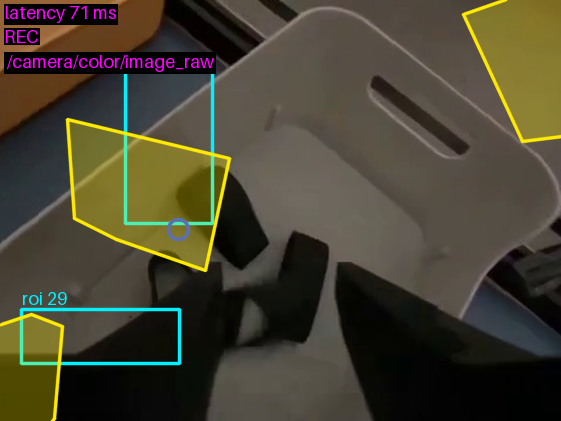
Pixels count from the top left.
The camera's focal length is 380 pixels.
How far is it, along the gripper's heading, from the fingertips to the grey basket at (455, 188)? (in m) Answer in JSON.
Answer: {"answer_m": 0.095}
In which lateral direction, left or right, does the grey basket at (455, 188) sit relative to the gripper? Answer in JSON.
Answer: {"answer": "right"}
